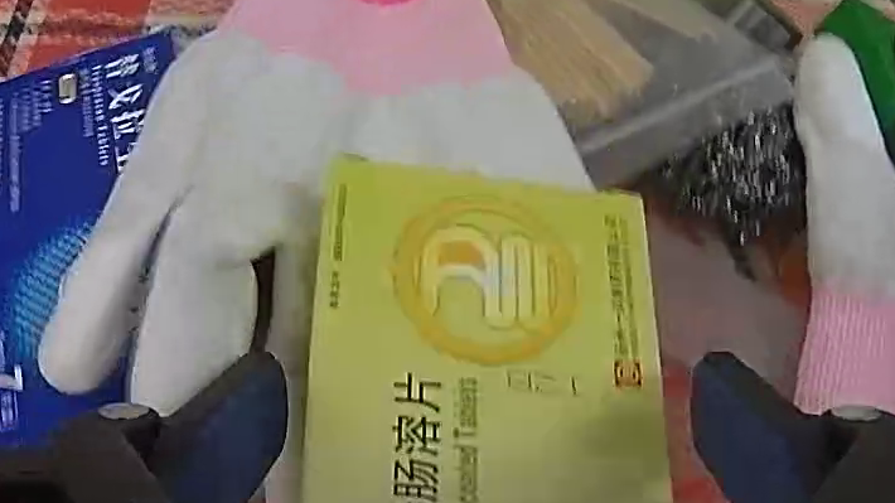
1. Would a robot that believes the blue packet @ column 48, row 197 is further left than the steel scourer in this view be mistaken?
No.
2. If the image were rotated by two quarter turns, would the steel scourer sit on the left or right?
Left.
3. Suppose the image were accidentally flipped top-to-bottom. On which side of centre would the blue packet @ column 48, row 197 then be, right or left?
Left.
